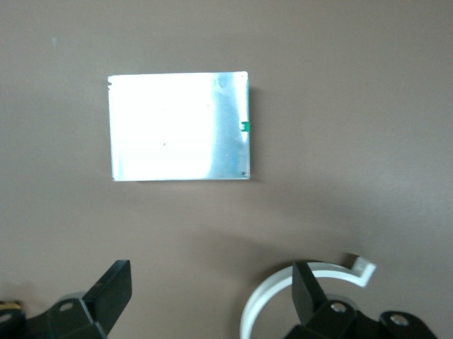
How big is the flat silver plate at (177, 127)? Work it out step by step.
Actual size ≈ 13.0 cm
Edge pixels: (110, 128), (249, 125)
Size in the image = sqrt((249 - 110)^2 + (128 - 125)^2) = 139 px
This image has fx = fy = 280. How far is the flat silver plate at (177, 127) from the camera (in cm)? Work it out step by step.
Depth = focal length * actual size / size in the image = 280 * 13.0 / 139 = 26.2 cm
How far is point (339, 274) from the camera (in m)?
0.272
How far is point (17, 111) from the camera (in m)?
0.298
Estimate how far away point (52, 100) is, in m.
0.296
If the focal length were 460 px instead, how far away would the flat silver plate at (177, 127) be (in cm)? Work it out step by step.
Depth = focal length * actual size / size in the image = 460 * 13.0 / 139 = 43.0 cm
